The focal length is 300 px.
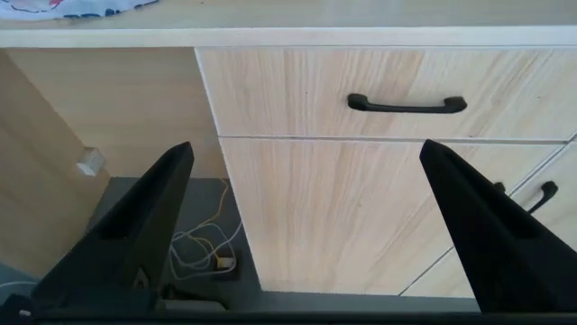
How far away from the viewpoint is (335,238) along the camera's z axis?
1.979 feet

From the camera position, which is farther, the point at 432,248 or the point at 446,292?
the point at 446,292

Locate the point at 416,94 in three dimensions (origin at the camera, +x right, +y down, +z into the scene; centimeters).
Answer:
(13.8, -7.5, 31.8)

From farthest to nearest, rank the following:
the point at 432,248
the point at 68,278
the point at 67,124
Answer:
the point at 67,124 > the point at 432,248 > the point at 68,278

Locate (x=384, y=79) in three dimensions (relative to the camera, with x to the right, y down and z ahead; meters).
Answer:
(0.100, -0.086, 0.305)

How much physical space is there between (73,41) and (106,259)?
32.2 cm

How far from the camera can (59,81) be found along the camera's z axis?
0.841 meters

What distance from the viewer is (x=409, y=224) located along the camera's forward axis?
54.6 cm

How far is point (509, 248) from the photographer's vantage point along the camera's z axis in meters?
0.073

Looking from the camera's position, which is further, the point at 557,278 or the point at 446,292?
the point at 446,292

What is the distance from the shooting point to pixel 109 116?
3.120ft

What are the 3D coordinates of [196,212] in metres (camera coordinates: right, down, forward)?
(-0.351, 0.187, 1.138)

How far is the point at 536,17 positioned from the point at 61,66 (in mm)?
1000

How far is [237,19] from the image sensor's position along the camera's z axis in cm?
27.4

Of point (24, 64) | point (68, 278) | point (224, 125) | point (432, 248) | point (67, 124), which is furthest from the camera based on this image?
point (67, 124)

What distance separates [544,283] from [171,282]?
3.689 ft

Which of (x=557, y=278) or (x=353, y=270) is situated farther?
(x=353, y=270)

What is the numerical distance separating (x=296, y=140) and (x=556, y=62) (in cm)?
27.7

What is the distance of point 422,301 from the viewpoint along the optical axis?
3.017 feet

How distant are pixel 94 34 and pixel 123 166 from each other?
1022 mm

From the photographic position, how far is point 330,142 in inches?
15.00

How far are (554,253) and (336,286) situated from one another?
86.4 cm

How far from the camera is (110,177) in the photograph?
48.35 inches
